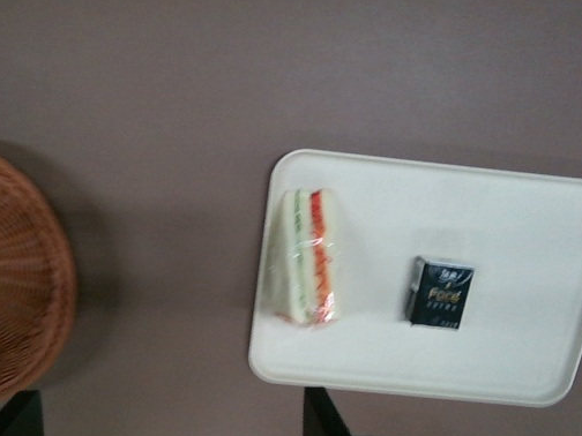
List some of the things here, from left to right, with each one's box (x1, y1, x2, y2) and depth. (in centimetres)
- wrapped sandwich: [271, 189, 339, 325]; 48.8 cm
- small black box: [405, 257, 475, 329]; 46.8 cm

